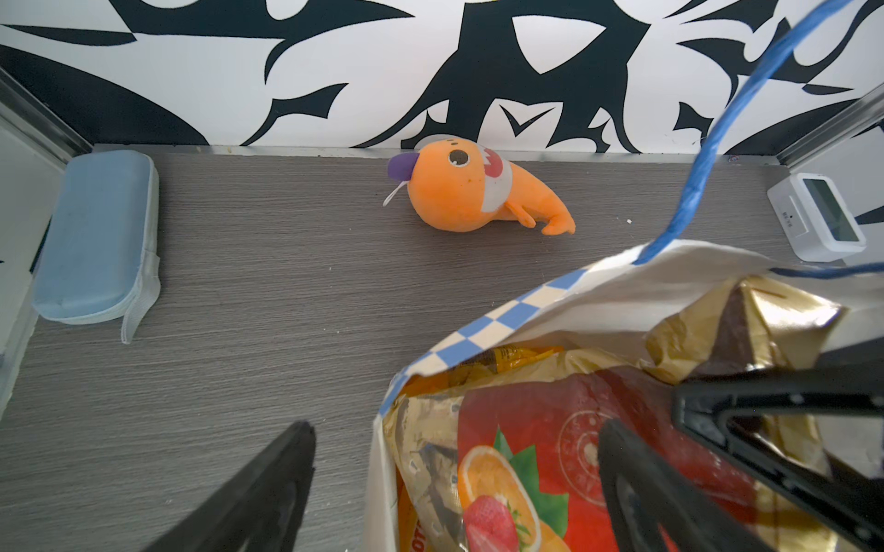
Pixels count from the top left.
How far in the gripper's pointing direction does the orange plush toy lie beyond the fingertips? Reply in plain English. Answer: 267 millimeters along the approach axis.
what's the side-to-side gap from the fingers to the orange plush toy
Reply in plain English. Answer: Approximately 19 millimeters to the right.
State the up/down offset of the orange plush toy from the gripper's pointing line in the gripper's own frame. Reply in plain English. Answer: Just 9 millimeters up.
